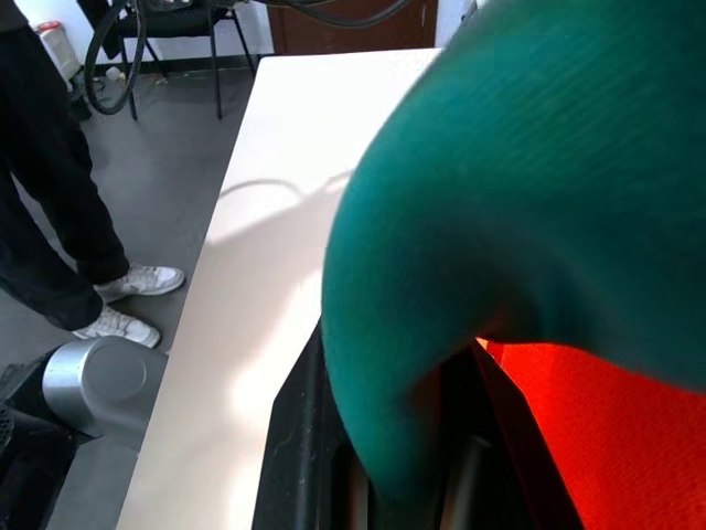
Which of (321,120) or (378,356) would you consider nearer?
(378,356)

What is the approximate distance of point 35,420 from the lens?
32.4 cm

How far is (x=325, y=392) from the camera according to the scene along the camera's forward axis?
6.3 centimetres

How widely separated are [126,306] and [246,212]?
4.240 feet

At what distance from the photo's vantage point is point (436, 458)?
0.063m

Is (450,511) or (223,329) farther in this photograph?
(223,329)

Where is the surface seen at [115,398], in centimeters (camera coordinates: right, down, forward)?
(-19.3, 11.1, 36.0)

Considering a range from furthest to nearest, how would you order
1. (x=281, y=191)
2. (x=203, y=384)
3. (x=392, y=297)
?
(x=281, y=191), (x=203, y=384), (x=392, y=297)

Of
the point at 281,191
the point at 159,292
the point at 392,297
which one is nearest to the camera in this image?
the point at 392,297

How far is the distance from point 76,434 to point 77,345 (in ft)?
0.239

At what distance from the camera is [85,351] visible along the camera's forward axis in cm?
35.6

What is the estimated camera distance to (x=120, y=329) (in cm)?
130.4

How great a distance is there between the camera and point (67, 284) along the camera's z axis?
117.3 cm

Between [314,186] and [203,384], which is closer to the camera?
[203,384]

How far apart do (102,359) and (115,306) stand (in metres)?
1.246

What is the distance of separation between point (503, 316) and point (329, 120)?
1.478 ft

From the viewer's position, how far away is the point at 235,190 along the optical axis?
1.287 ft

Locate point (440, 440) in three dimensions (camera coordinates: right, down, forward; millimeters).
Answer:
(14, 26, 63)

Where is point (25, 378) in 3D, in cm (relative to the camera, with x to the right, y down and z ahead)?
(-24.7, 8.7, 33.2)

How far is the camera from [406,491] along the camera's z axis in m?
0.063

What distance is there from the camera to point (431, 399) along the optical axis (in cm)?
6.1
